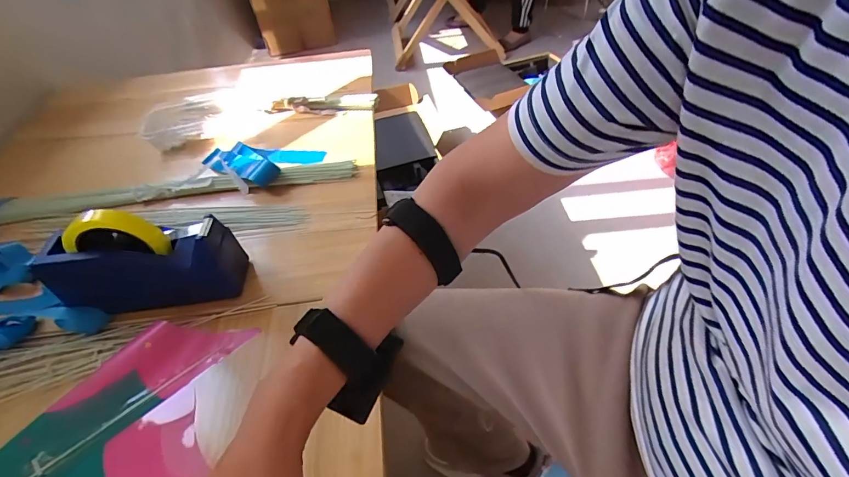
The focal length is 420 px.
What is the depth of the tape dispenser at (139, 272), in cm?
50.3
